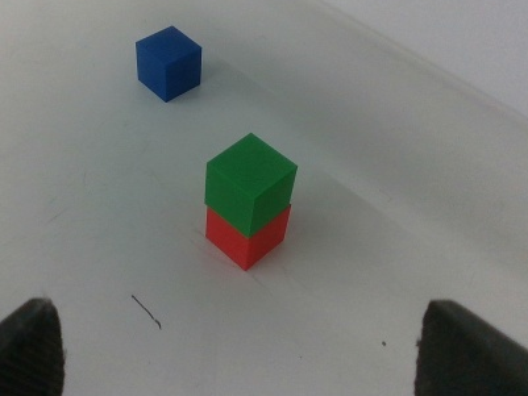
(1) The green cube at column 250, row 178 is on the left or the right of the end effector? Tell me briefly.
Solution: To center on the green cube at column 250, row 178, the arm must translate right.
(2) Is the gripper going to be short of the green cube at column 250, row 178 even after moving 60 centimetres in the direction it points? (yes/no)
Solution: No
